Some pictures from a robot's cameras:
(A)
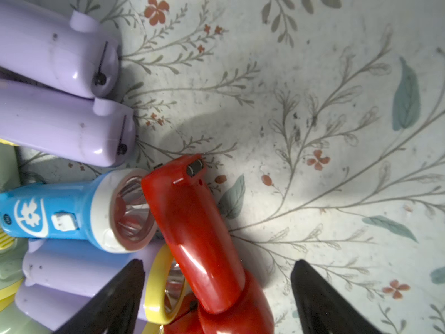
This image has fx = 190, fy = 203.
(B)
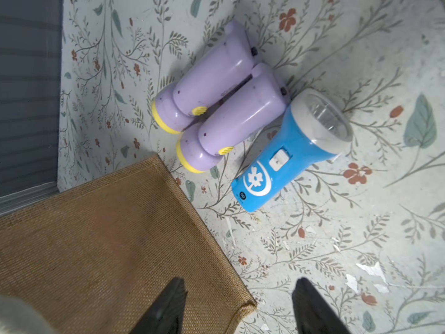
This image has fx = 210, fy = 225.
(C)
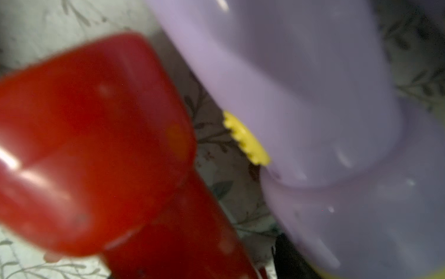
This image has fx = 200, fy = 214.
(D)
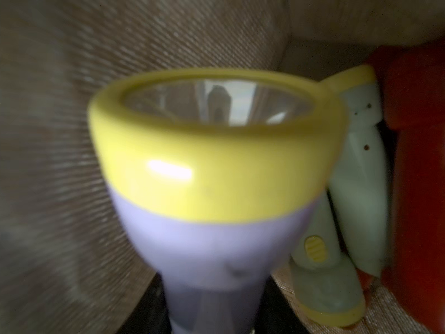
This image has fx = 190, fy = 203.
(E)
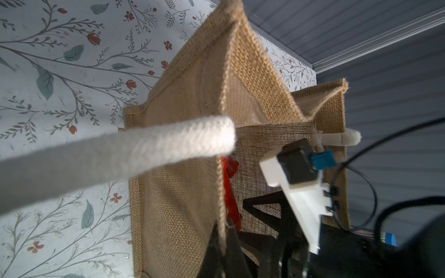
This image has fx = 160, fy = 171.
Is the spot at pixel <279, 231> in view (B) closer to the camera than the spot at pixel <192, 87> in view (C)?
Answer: no
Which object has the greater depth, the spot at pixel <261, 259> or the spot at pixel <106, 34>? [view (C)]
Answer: the spot at pixel <261, 259>
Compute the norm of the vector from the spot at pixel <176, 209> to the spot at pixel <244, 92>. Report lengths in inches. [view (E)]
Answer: 4.4 in
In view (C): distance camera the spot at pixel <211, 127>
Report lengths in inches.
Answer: 3.0 in
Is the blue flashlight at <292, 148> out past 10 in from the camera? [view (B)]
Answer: no
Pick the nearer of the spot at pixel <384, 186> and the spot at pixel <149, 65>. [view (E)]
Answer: the spot at pixel <149, 65>
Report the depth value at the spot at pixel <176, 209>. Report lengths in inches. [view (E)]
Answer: 5.6 in
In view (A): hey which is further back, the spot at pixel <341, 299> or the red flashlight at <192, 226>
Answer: the red flashlight at <192, 226>
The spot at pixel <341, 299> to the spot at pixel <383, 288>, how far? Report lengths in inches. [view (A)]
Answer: 3.8 in
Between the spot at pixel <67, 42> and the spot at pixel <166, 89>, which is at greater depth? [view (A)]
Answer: the spot at pixel <166, 89>
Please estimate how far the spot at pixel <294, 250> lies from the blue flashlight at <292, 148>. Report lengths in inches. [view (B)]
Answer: 4.9 in
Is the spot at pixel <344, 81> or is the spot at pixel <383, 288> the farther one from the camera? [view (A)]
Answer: the spot at pixel <383, 288>
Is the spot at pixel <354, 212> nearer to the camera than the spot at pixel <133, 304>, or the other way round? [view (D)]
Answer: the spot at pixel <133, 304>
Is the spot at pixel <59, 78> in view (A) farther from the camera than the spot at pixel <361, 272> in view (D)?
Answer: no
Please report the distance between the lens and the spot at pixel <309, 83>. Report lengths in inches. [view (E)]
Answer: 27.8 in
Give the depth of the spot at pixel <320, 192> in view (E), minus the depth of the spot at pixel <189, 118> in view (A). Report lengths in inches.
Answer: 0.8 in
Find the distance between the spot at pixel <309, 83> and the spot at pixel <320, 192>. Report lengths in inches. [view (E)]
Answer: 27.6 in
